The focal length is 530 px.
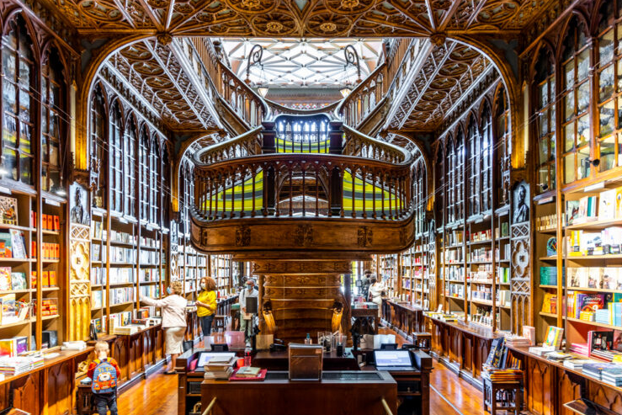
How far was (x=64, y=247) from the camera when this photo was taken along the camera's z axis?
572cm

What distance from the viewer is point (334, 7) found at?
5.71 metres

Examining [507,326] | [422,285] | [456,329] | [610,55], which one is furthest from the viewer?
[422,285]

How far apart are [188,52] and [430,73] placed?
359 centimetres

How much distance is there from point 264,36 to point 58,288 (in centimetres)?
370

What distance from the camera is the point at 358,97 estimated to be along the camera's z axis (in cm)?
1189

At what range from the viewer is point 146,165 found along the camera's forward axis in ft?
30.0

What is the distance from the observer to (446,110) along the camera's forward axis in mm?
9547

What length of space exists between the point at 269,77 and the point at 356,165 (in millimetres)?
16301

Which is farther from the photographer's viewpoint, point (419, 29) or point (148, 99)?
point (148, 99)

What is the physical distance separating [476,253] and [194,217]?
487cm

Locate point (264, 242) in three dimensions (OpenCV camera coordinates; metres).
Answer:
(-0.45, 0.33, 5.11)

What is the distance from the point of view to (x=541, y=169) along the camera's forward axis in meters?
5.81

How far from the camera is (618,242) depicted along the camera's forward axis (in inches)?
169

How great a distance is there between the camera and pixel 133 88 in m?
8.11

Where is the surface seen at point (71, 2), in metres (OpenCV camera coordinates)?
(-2.45, -2.10, 5.43)

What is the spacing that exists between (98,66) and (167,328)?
3.92m

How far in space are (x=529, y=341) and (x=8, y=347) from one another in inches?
201

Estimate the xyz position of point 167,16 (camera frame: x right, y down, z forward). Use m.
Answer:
(-1.57, -2.10, 5.80)

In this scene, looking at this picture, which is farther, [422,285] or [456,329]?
[422,285]

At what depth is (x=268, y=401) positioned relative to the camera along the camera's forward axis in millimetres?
4103

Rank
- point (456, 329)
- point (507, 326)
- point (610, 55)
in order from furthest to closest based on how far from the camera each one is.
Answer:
point (456, 329), point (507, 326), point (610, 55)

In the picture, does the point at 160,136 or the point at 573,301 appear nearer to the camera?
the point at 573,301
